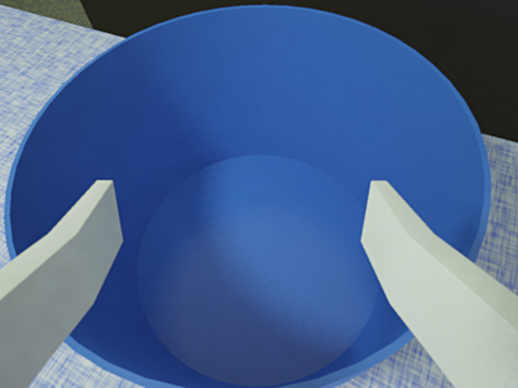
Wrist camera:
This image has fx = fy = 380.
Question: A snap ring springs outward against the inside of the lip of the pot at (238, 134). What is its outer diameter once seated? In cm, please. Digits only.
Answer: 23.4

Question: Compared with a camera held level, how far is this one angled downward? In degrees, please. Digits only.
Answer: 58

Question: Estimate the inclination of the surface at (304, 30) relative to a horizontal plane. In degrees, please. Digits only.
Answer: 89

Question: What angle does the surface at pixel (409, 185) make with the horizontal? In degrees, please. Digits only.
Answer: 83

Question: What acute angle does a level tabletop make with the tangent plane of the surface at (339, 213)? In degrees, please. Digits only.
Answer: 0

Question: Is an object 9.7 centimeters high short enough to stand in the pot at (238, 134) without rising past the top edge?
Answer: yes

